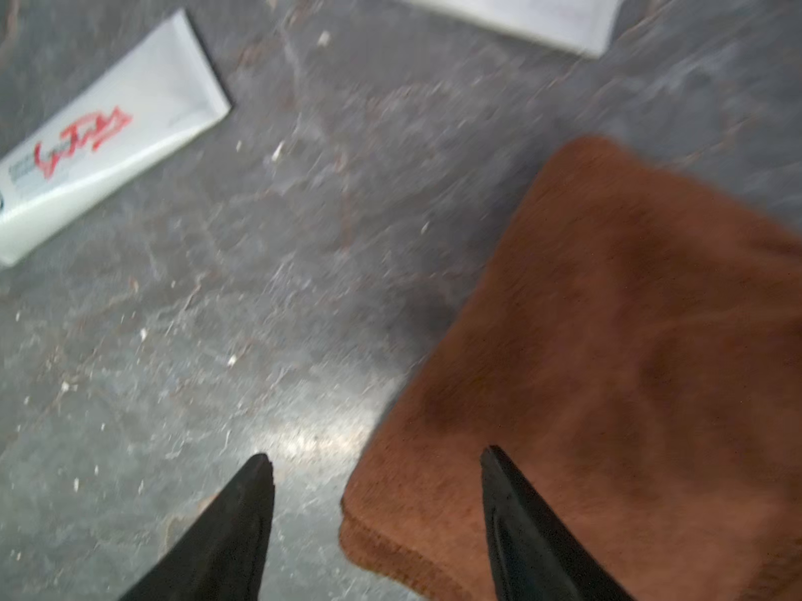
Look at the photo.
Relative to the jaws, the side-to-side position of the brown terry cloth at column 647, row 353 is ninety-six millimetres right.
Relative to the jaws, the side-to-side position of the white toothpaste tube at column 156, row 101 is one hundred two millimetres left.
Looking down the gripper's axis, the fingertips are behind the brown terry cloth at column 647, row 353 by thirty-seven millimetres.
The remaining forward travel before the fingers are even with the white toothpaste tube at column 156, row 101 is one hundred thirteen millimetres.
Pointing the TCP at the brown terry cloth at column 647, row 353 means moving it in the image up.
